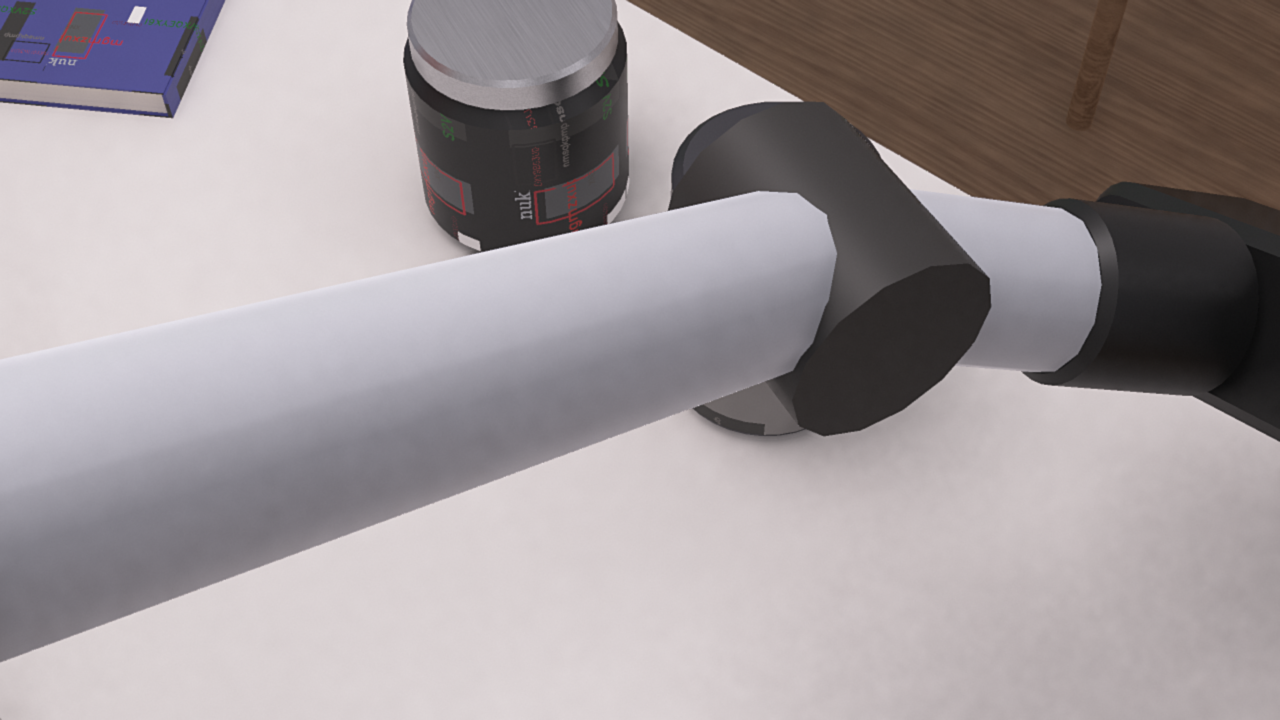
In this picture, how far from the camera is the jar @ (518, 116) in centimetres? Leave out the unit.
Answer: 61.3
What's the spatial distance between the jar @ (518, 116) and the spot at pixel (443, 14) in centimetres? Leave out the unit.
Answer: 5.1
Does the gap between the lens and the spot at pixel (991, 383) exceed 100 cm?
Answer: no
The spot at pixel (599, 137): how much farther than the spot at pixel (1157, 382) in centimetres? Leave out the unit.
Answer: 19.1
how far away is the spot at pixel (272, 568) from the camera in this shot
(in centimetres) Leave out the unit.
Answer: 58.8
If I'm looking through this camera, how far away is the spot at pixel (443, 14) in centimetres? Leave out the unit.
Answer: 62.4
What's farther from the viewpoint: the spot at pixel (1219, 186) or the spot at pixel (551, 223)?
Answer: spot at pixel (1219, 186)
